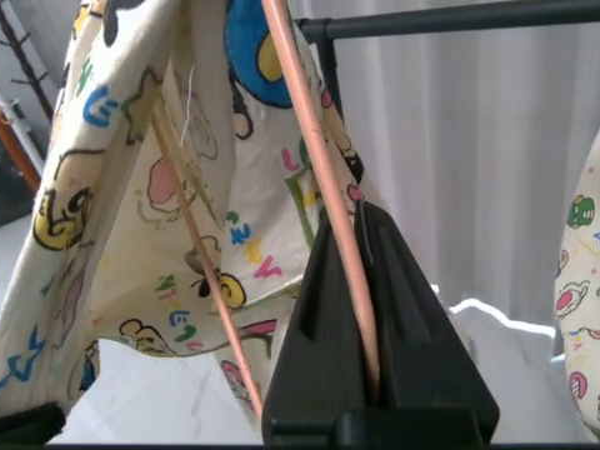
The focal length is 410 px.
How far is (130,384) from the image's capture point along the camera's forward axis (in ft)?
5.21

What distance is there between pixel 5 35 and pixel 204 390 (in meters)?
2.72

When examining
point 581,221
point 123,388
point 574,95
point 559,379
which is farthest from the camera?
point 123,388

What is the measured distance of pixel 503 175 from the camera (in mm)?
1179

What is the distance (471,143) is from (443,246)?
445 millimetres

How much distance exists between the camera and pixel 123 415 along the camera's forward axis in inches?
58.12

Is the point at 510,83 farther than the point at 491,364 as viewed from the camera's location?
No

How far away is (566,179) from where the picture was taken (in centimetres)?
105.1

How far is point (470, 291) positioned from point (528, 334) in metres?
0.25

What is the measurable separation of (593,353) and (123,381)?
162.0cm

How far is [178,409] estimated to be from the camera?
4.724ft

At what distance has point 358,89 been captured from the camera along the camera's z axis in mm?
1377

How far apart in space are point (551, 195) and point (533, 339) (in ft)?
1.76

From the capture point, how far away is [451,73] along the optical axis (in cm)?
110.8

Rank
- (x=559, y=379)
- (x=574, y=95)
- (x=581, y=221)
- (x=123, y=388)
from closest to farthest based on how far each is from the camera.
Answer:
(x=581, y=221)
(x=574, y=95)
(x=559, y=379)
(x=123, y=388)

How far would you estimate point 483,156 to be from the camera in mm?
1192

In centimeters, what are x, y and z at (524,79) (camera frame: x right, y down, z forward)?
(56.4, -36.7, 98.4)

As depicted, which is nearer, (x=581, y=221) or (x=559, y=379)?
(x=581, y=221)

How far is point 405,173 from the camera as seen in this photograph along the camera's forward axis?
4.716 ft

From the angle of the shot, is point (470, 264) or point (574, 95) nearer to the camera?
point (574, 95)

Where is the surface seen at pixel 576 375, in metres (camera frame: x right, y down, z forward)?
(0.344, 0.188, 0.481)

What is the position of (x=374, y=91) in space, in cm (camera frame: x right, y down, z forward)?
(24.8, -44.4, 133.8)

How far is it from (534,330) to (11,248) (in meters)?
3.06
